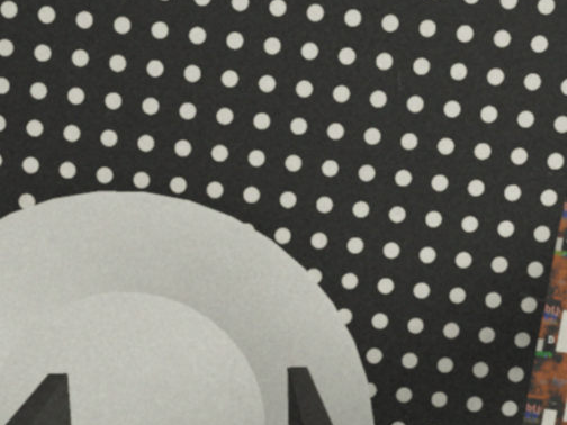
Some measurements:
Operator: Say how far the tool tip is from the plate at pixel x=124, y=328. (Unit: mm) Digits only.
Robot: 121
Operator: alignment move for the spot at pixel x=443, y=271? (Unit: mm)
Robot: 135 right, then 5 up
Operator: Is the pointing axis of your fingers within 30 mm of the spot at pixel x=230, y=184? (Y/N)
Robot: N
